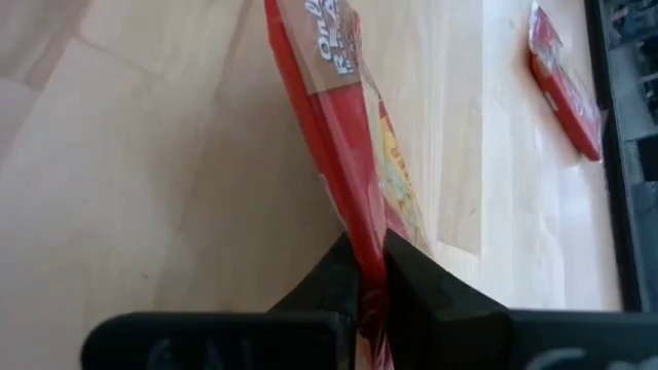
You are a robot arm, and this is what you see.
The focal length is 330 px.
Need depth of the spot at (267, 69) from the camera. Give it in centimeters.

14.7 cm

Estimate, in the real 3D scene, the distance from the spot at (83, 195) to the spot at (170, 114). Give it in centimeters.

3.8 cm

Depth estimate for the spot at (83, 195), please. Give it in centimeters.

10.0 cm

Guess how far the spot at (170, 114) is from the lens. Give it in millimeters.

119 mm

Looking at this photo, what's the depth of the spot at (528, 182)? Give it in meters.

0.289 m

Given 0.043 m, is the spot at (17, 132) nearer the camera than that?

no

